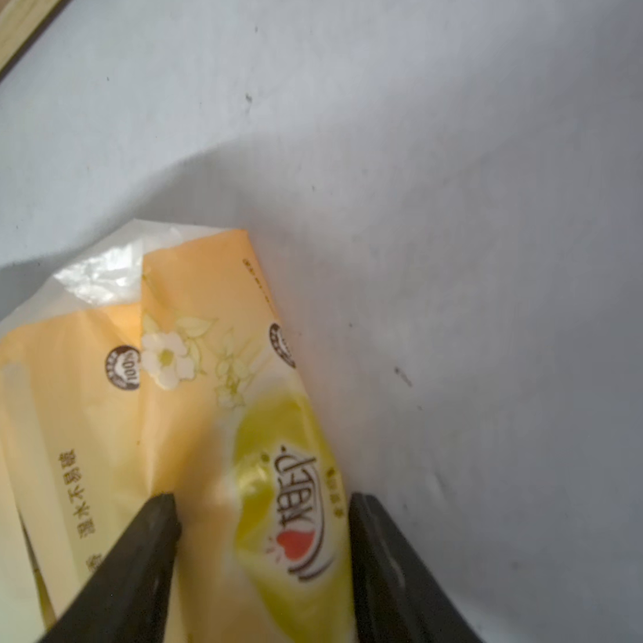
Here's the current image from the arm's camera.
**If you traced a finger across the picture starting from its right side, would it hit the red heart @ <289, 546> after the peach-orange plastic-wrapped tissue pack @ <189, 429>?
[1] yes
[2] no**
2

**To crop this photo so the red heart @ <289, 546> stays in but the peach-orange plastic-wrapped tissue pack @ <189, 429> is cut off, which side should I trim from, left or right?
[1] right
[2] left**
2

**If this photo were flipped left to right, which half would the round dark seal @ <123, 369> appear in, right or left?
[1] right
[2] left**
1

